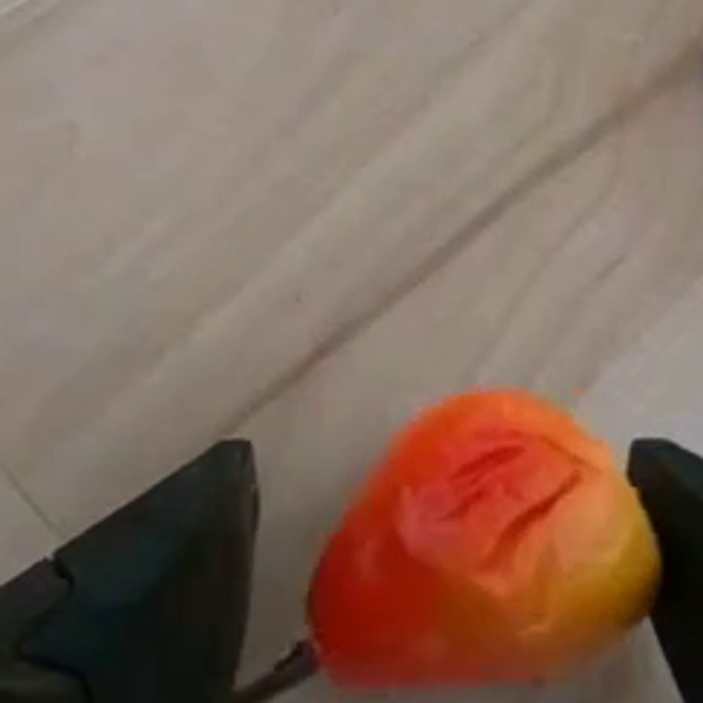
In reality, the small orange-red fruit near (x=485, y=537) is 32 millimeters wide.
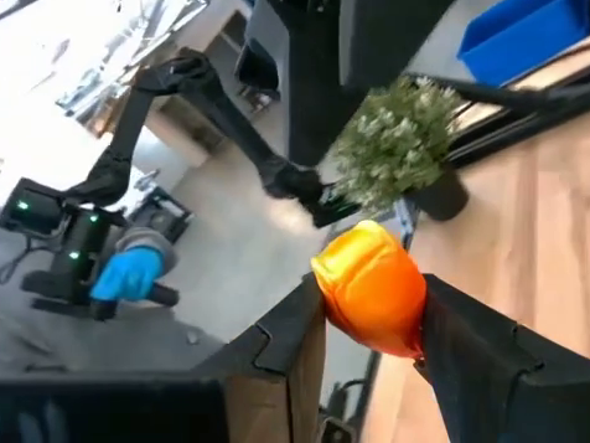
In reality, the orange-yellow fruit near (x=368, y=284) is 24 millimeters wide.
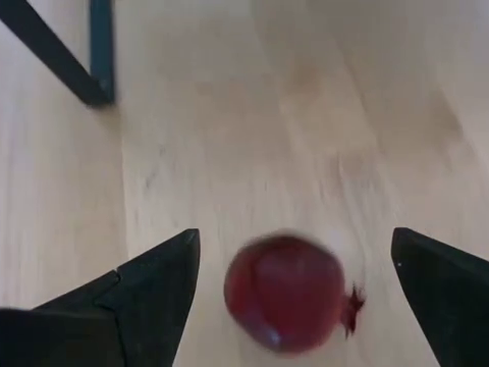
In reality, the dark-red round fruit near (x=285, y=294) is 45 millimeters wide.
